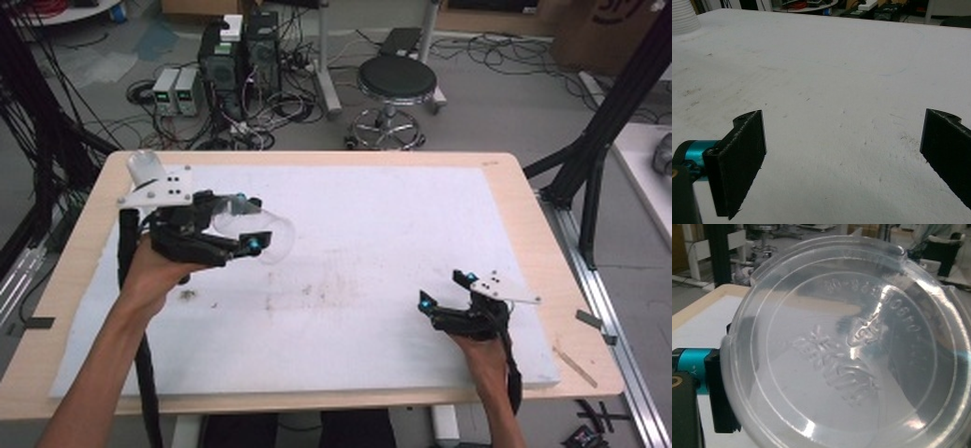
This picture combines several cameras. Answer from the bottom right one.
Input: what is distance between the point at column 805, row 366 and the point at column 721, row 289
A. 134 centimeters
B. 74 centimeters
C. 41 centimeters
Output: B
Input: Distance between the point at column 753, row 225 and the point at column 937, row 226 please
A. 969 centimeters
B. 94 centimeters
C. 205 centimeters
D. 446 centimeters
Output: C
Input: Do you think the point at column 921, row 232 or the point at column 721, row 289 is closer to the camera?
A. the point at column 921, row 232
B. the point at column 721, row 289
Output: B
